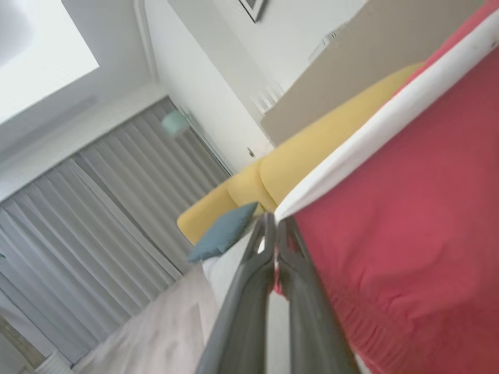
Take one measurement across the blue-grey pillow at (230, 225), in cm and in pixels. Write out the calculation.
Real span ~ 50.6 cm
Edges: (201, 260), (250, 203)
Apparent span = sqrt((250 - 201)**2 + (260 - 203)**2) = 75 px
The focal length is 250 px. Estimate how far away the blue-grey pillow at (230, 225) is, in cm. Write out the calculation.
Depth = focal length * real span / apparent span = 250 * 50.6 / 75 = 168.7 cm
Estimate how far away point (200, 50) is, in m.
1.79
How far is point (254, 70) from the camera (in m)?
1.85
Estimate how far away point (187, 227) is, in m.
2.72
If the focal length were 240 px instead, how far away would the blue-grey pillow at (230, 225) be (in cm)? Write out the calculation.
Depth = focal length * real span / apparent span = 240 * 50.6 / 75 = 161.9 cm
